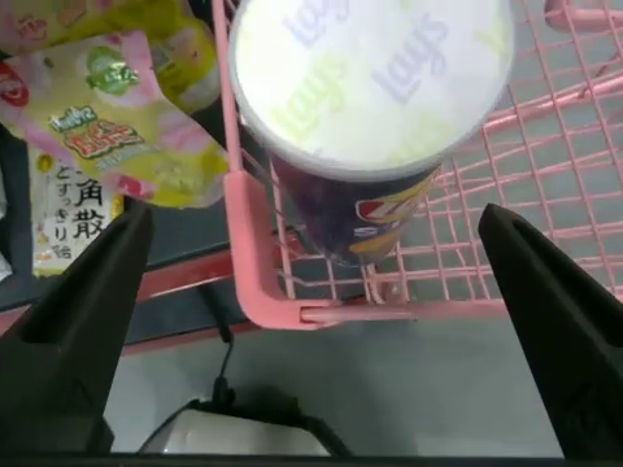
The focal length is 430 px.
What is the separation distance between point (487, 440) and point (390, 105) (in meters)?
0.893

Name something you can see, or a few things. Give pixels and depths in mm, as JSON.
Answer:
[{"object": "white lid", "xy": [366, 77], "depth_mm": 97}]

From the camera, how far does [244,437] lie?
2.301 feet

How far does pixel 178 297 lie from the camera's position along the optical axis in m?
0.897

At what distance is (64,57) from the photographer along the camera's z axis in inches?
11.36

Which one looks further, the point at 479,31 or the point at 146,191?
the point at 146,191

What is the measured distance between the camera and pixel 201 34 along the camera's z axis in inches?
15.75

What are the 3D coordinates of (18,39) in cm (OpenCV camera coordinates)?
(-25.1, -16.7, 34.2)

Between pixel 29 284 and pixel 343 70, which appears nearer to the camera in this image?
pixel 343 70

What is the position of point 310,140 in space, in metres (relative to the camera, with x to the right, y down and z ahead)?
(0.000, -0.021, 0.094)

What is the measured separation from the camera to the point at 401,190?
10.9 centimetres

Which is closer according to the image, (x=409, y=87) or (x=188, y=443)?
(x=409, y=87)

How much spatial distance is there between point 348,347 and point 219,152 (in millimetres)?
618

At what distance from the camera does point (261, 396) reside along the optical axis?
3.061 feet

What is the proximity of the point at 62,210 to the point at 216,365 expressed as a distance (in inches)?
22.99

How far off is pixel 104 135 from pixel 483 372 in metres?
0.780

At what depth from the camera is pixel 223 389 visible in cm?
82.4

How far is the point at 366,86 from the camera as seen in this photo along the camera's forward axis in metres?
0.097
